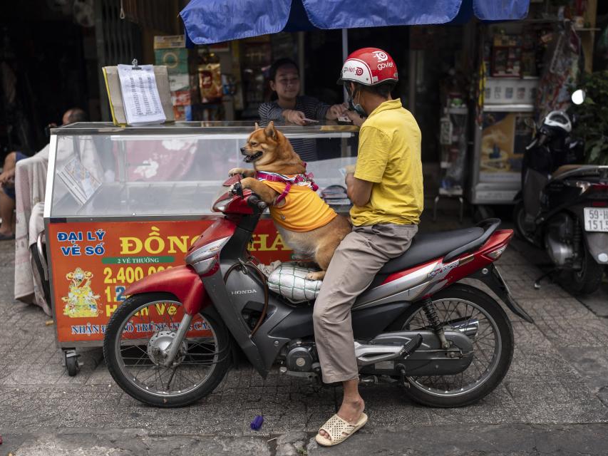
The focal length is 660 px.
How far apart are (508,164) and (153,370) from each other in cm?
489

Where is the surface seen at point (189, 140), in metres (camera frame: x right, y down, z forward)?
(-0.73, -0.56, 4.20)

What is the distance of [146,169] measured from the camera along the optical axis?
170 inches

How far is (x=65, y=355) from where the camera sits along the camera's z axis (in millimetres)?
4209

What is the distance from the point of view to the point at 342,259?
3419mm

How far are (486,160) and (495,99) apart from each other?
2.25 ft

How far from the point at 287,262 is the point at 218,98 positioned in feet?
13.8

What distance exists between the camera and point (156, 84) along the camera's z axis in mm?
4617

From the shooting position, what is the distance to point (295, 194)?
138 inches

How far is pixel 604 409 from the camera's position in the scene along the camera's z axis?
3.78 metres

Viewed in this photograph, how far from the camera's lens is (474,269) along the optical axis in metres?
3.53

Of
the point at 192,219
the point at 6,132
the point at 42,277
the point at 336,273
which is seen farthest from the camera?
the point at 6,132

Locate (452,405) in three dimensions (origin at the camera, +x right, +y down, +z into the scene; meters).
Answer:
(0.85, 1.01, 3.77)

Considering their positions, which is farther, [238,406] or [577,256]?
[577,256]

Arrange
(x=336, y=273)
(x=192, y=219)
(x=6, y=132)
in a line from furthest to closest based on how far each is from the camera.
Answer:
(x=6, y=132) → (x=192, y=219) → (x=336, y=273)

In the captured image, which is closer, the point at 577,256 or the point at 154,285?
the point at 154,285

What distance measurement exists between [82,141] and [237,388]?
184cm

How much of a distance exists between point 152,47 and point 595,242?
5.27m

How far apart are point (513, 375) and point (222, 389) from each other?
72.2 inches

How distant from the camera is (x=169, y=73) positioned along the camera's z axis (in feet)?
22.0

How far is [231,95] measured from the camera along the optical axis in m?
7.78

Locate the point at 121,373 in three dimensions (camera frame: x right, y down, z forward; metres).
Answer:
(-1.03, 0.83, 3.72)
